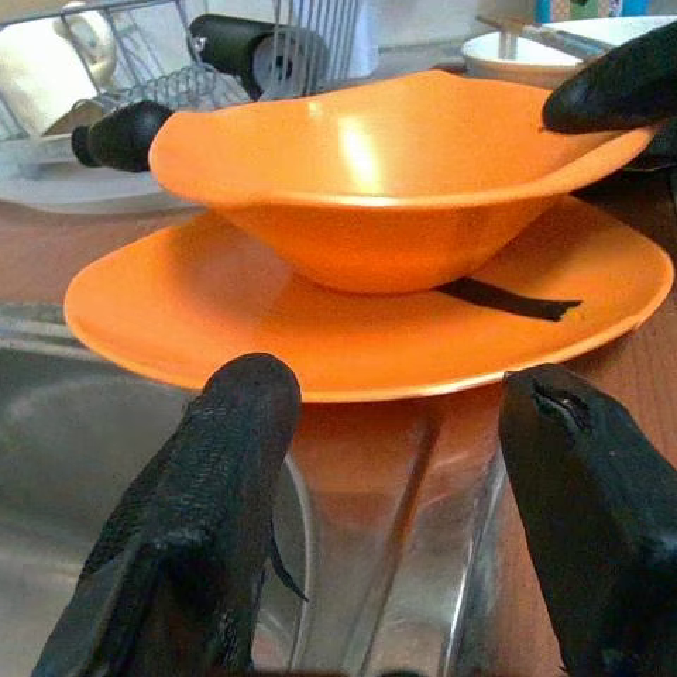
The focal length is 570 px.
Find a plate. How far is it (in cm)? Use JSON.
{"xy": [367, 325], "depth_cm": 21.1}
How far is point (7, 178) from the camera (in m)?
0.412
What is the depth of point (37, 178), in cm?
39.9
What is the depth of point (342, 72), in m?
0.569
